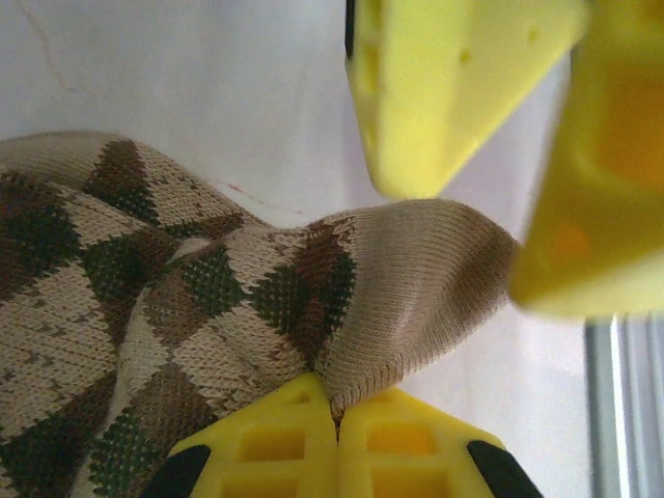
Along the viewing direction, how far away is point 590,476 (cm)? Leave out the unit. Answer: 19.5
Along the viewing direction, how far away is point 38,214 (cm)? Leave out the unit. Answer: 8.7
Along the viewing direction, how far away is point 227,84 (cm)? Leave out the unit. Answer: 13.4
Along the viewing direction, how far away is point 230,415 (cm)? Leave out the unit. Answer: 7.4
Along the viewing direction, how far away is point 452,387 (cm)? Leave out the unit. Answer: 16.0
Along the viewing direction, how far away is point 334,405 (cm)? Leave out the unit. Answer: 7.6
Would point 140,429 be more than 10 cm from the camera in this shot? Answer: No
